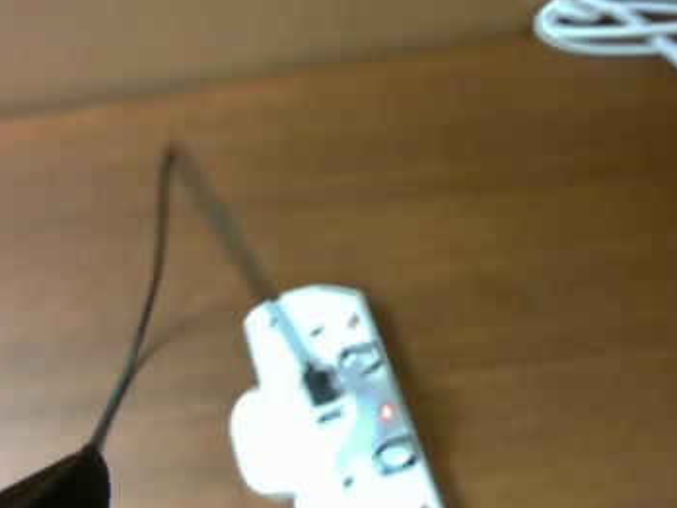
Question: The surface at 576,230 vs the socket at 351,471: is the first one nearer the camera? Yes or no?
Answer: No

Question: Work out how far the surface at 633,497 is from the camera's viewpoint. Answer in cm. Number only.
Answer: 30.6

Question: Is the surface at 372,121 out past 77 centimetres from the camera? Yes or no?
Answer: No

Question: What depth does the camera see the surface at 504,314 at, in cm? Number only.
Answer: 36.2

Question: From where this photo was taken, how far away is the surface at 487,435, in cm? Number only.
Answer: 33.2

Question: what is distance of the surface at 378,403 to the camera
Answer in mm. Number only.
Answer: 297

